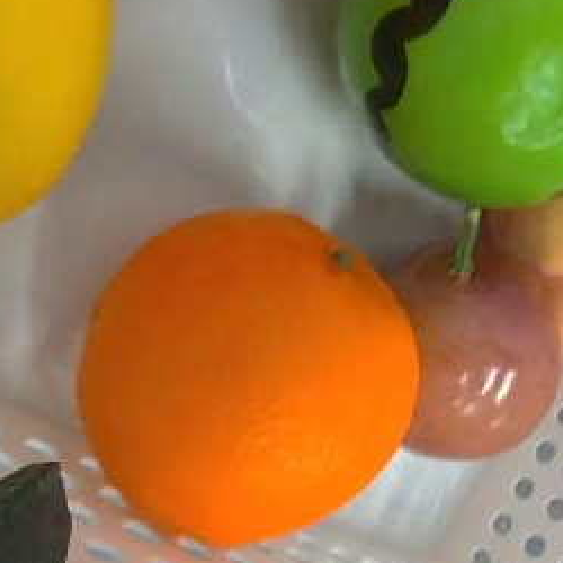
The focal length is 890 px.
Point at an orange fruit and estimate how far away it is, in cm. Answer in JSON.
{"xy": [251, 352], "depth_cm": 17.4}
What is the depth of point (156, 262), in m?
0.182
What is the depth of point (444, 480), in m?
0.317
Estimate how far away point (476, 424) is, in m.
0.233
